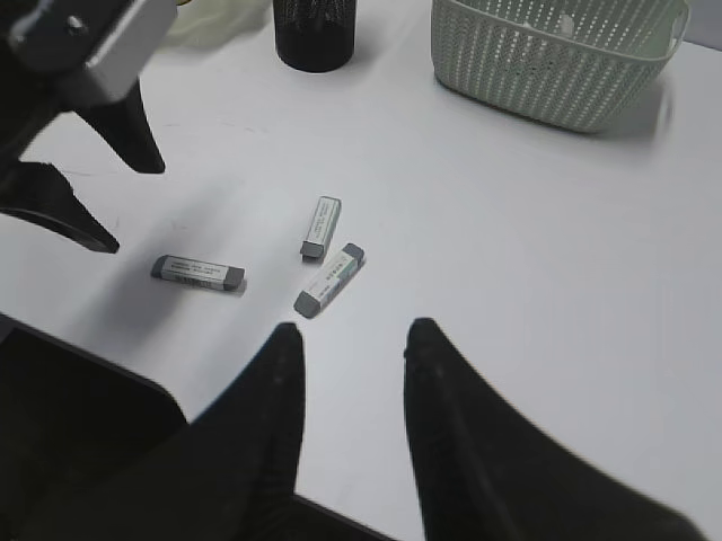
1. Can you see whether the surface at (609, 406) or the surface at (405, 140) is farther from the camera?
The surface at (405, 140), by depth.
2. How far back from the lens is the surface at (505, 384)? No need to be exact.
It's roughly 34 cm from the lens.
3. depth of the surface at (319, 309)
No need to be exact.
About 37 cm.
4. Roughly how far is the surface at (609, 406) from the surface at (319, 309) in the actual scene? No need to be exact.
Roughly 19 cm.
5. Camera distance of the surface at (517, 47)? No need to be exact.
About 44 cm from the camera.
6. Tell me how far into the scene the surface at (280, 366) sits, measured from the camera. No need to be exact.
10 cm.
7. Depth estimate for the surface at (380, 347), please. No need to be exact.
I'd estimate 35 cm.
